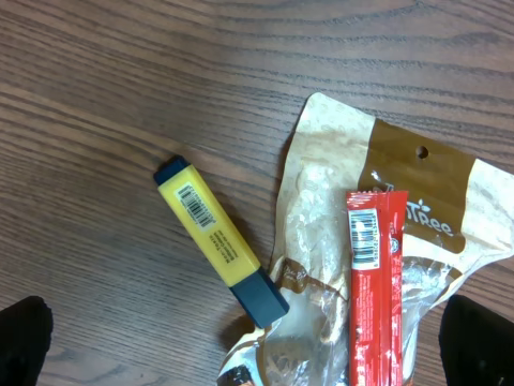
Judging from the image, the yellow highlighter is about 11.6 cm long.
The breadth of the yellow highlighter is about 2.4 cm.
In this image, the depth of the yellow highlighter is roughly 20.4 cm.
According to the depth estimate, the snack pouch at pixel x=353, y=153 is 20.3 cm from the camera.
